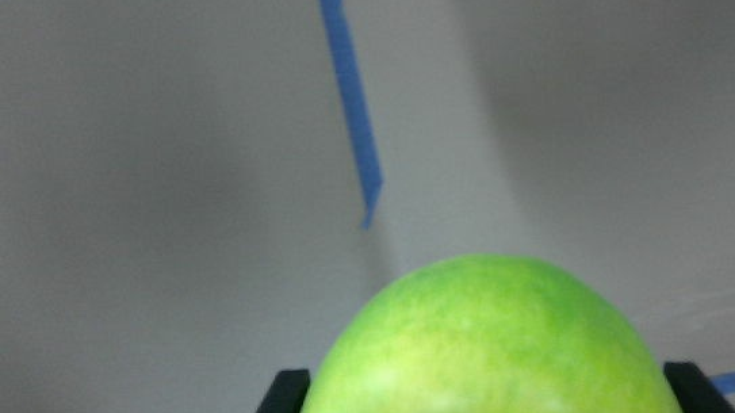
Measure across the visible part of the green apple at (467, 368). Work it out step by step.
True size ~ 7.4 cm
Endpoints: (320, 368), (659, 368)
Size in pixels = 659 - 320 = 339 px
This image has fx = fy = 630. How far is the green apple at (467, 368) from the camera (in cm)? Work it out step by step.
Distance = focal length * true size / size in pixels = 630 * 7.4 / 339 = 13.8 cm
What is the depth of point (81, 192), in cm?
27.5
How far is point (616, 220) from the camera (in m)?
0.261
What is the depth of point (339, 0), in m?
0.254
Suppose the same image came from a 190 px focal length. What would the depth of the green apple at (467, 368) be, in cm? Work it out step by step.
Distance = focal length * true size / size in pixels = 190 * 7.4 / 339 = 4.1 cm
